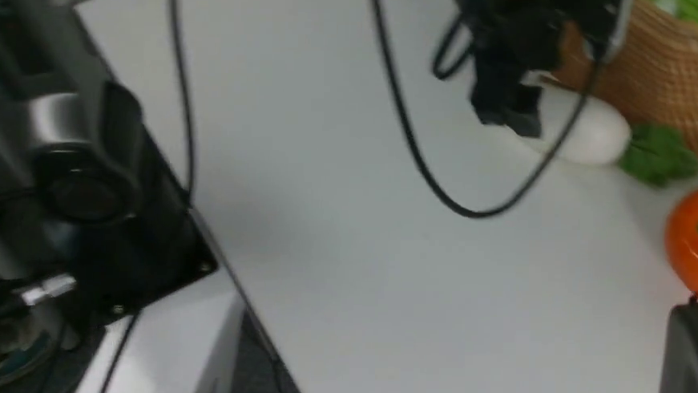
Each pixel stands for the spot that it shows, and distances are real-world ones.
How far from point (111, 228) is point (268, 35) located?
366mm

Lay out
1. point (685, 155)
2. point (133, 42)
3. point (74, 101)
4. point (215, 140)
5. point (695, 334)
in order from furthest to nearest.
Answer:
point (133, 42)
point (215, 140)
point (685, 155)
point (74, 101)
point (695, 334)

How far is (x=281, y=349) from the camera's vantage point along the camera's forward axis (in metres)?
0.549

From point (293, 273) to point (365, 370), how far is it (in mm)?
110

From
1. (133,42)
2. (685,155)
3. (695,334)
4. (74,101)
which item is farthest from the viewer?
(133,42)

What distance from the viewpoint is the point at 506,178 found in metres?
0.618

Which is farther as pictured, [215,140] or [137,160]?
[215,140]

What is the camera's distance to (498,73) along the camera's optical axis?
0.519m

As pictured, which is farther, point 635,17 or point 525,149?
point 525,149

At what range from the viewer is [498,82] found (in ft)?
1.717

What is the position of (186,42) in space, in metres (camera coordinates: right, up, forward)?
(-0.183, 0.174, 0.849)

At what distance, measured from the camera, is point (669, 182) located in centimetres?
58.1

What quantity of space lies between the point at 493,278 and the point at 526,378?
0.086 meters

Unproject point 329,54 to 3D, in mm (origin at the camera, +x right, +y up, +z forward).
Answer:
(-20, 153, 786)

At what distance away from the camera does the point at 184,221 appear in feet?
1.987

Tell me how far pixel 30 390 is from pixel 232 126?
3.677 feet

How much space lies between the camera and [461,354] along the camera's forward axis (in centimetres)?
51.4

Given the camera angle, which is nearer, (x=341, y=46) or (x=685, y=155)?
(x=685, y=155)

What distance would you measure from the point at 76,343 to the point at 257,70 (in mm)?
1085

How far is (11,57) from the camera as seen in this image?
0.463 meters

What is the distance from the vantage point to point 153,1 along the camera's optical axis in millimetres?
925

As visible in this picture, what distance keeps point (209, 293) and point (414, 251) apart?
0.170 meters

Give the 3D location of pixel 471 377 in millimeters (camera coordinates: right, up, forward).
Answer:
(85, -126, 501)
